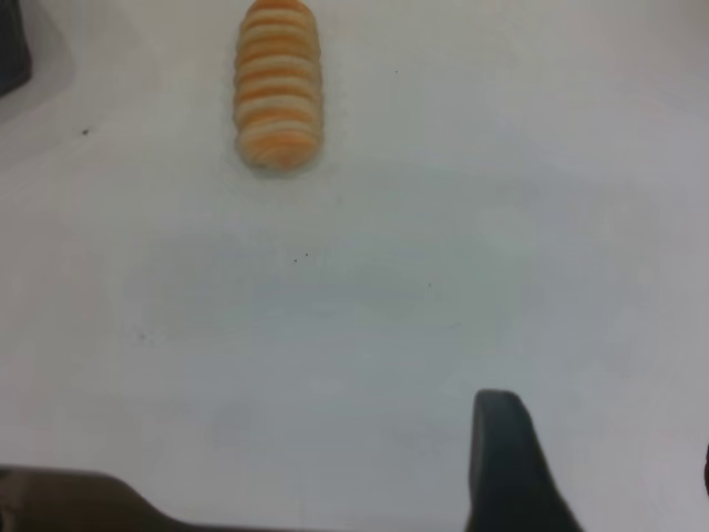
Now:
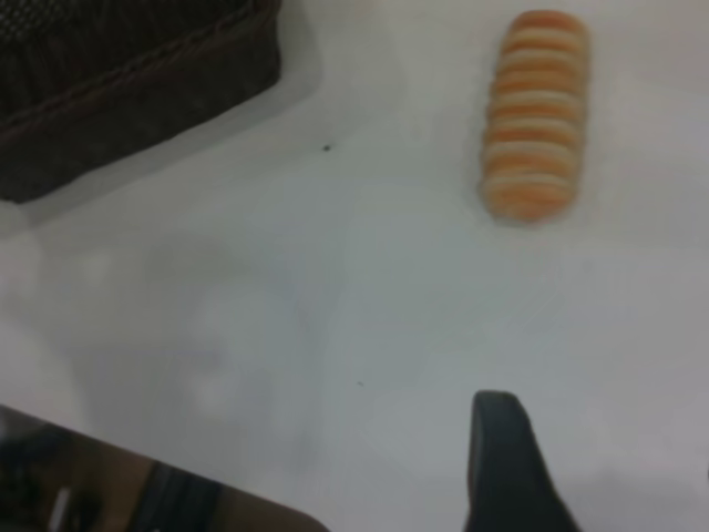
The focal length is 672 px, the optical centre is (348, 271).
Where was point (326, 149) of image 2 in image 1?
[84, 133]
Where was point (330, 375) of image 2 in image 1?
[110, 337]
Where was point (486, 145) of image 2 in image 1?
[237, 107]
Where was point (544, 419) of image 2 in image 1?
[323, 336]
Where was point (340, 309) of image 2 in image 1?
[115, 275]
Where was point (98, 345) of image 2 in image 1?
out of view
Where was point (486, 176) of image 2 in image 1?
[240, 131]
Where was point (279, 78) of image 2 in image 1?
[30, 77]
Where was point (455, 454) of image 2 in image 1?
[245, 385]
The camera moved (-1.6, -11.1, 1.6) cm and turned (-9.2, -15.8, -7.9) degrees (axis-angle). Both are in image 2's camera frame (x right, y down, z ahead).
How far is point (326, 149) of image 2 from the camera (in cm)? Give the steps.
In image 1: (84, 133)
Lens distortion: small
Without the rotation = (84, 133) rotated by (9.2, 15.8, 7.9) degrees = (302, 6)
Shift in y = 6 - 149 = -143 px
Pixels from centre = 6 - 271 = -265 px
Depth = (focal length × move down - pixels from centre × move ahead) / shift = (672 × (-11.1) - (-265) × 1.6) / (-143) = (-7459.2 - (-424)) / (-143) = -7035.2 / (-143) = 49.2 cm
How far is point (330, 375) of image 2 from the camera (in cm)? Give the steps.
In image 1: (110, 337)
Lens distortion: small
Without the rotation = (110, 337) rotated by (9.2, 15.8, 7.9) degrees = (305, 209)
Shift in y = 209 - 375 = -166 px
Pixels from centre = 209 - 271 = -62 px
Depth = (focal length × move down - pixels from centre × move ahead) / shift = (672 × (-11.1) - (-62) × 1.6) / (-166) = (-7459.2 - (-99.2)) / (-166) = -7360 / (-166) = 44.3 cm
